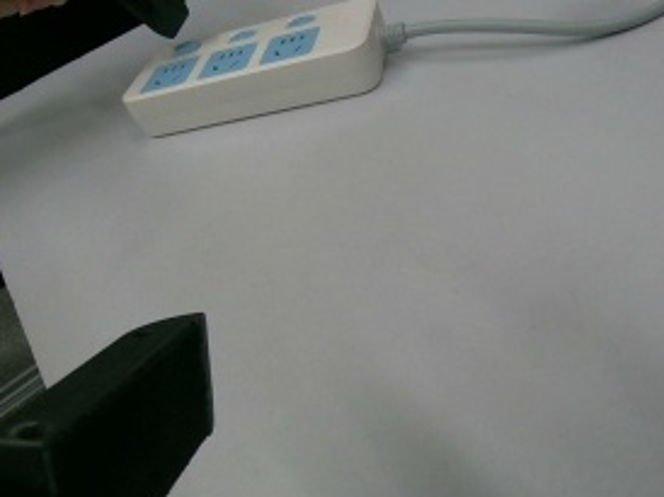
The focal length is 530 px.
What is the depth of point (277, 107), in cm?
32.1
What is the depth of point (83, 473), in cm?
6.3
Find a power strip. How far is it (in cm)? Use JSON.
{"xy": [294, 61], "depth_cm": 29.7}
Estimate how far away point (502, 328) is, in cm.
18.9
